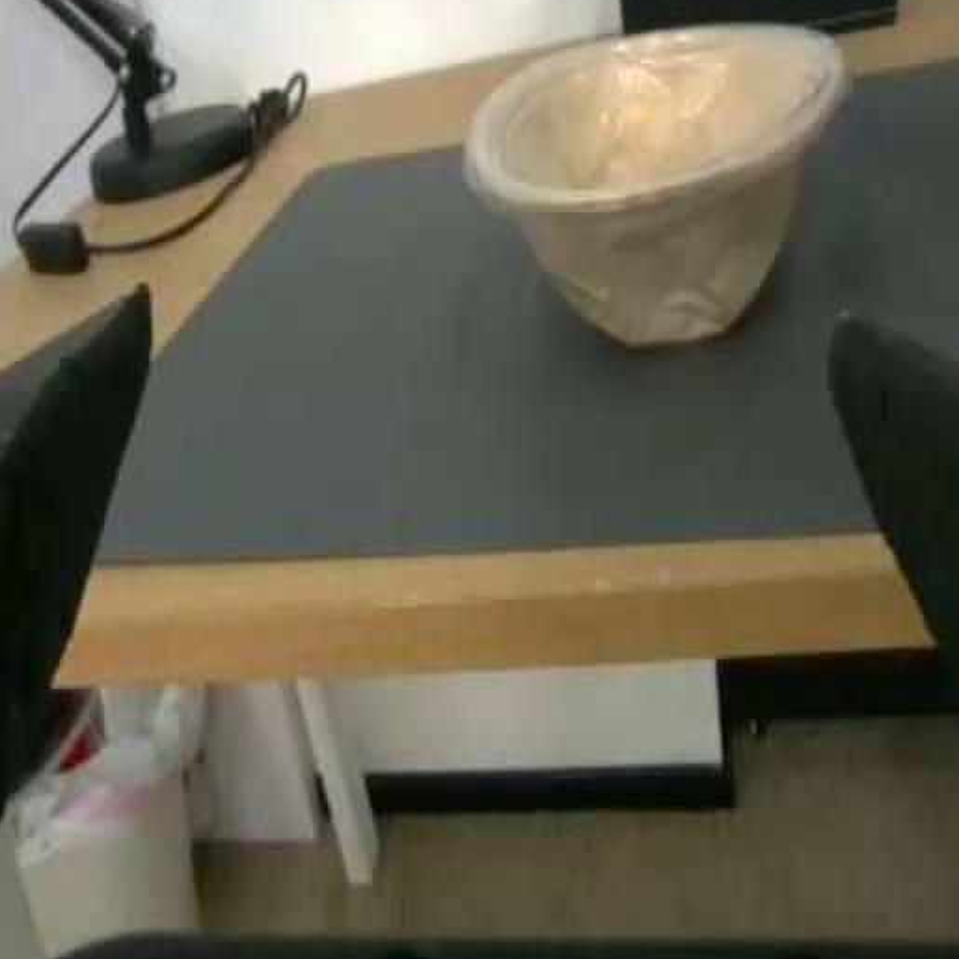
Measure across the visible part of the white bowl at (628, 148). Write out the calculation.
Physical size ≈ 14.0 cm
Edge pixels: (494, 93), (789, 215)
Size in the image = √((789 - 494)² + (215 - 93)²) = 319 px
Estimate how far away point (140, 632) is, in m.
0.319
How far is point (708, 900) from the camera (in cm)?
108.2
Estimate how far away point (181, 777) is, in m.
1.100
